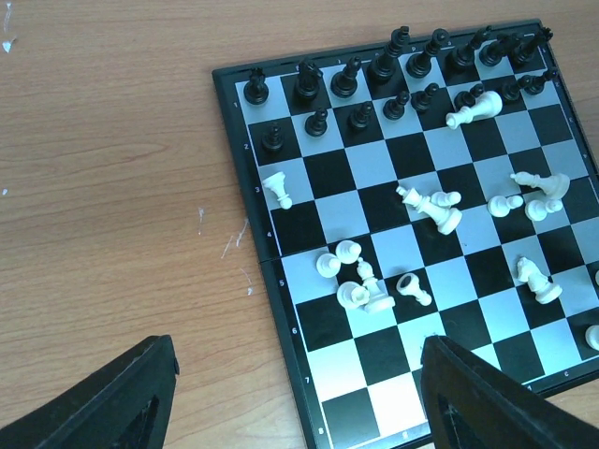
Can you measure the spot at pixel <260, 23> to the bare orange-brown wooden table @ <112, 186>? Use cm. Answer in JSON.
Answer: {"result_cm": 17.1}
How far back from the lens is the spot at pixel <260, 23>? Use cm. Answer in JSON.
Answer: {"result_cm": 29.0}
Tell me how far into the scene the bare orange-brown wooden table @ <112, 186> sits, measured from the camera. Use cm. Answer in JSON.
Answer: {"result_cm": 25.3}
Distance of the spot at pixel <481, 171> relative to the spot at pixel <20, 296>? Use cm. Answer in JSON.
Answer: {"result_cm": 33.2}
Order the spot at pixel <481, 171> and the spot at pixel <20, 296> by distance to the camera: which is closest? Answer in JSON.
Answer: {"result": "spot at pixel <20, 296>"}
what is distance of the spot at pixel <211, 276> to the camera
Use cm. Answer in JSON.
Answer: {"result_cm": 25.1}
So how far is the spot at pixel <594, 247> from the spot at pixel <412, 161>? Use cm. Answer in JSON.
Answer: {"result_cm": 15.8}
